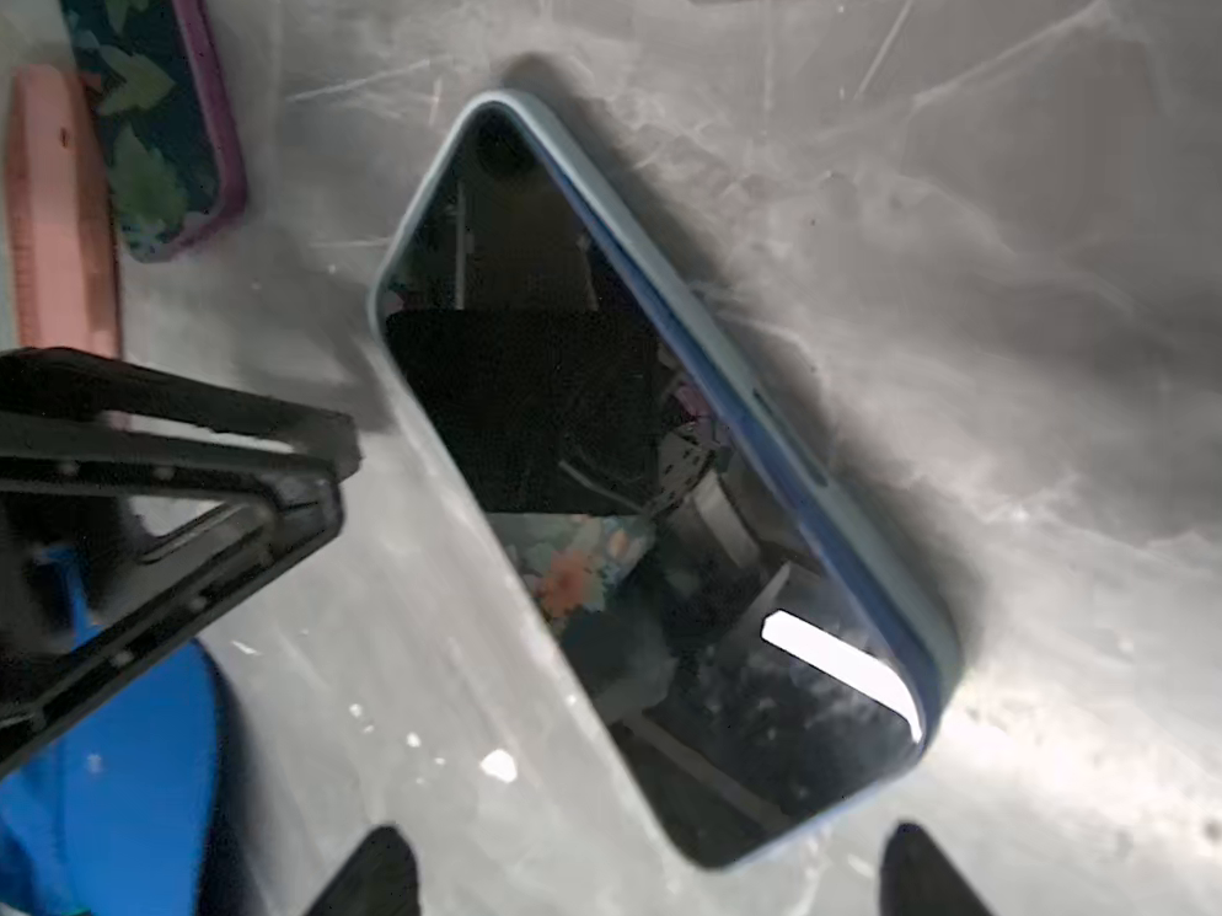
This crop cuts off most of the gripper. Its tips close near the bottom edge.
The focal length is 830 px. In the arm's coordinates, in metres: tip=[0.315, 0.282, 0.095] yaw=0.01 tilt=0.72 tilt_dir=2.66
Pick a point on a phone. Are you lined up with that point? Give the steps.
Phone: pixel (759, 643)
Where the gripper would land, going straight down: (845, 661)
Error right in the picture ≈ -0.017 m
Error up in the picture ≈ -0.002 m
Picture right, in the arm's axes = (cos(yaw), sin(yaw)) = (cos(0.01), sin(0.01)) = (1.000, 0.010)
Picture up, in the arm's axes = (-sin(yaw), cos(yaw)) = (-0.010, 1.000)
Move = error right · picture right + error up · picture up = -0.017 · (1.000, 0.010) + (-0.002) · (-0.010, 1.000) = (-0.017, -0.002) m
New position = tip + move = (0.315, 0.282) + (-0.017, -0.002) = (0.298, 0.280) m
Length of the move = √((-0.017)² + (-0.002)²) = 0.017 m
Lined up (within 0.02 m)? 0.017 < 0.02, so yes
